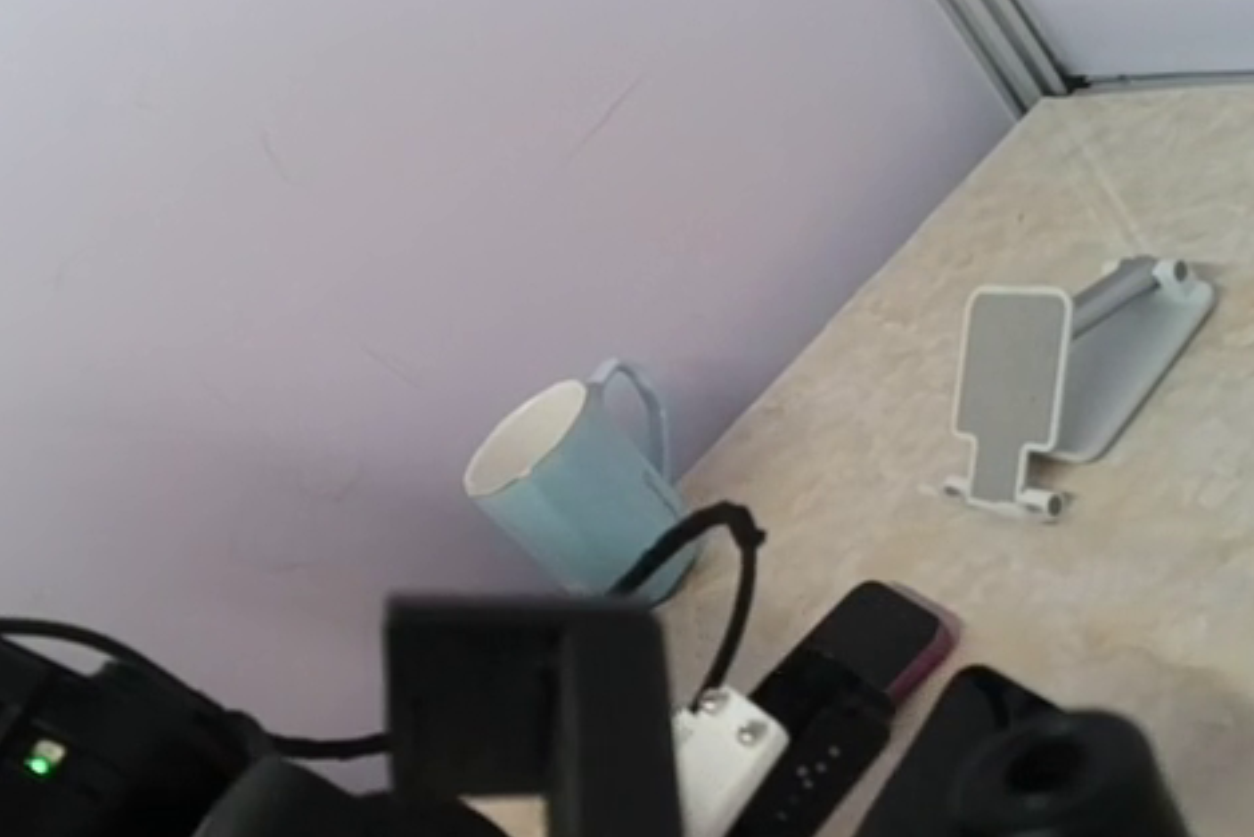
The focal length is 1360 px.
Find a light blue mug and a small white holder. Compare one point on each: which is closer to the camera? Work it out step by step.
Light blue mug: at (560, 474), depth ~ 66.1 cm
Small white holder: at (1057, 367), depth ~ 53.2 cm
Depths: 53.2 < 66.1
Answer: small white holder
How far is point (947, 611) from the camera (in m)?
0.554
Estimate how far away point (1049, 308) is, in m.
0.534
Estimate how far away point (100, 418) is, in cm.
73.3
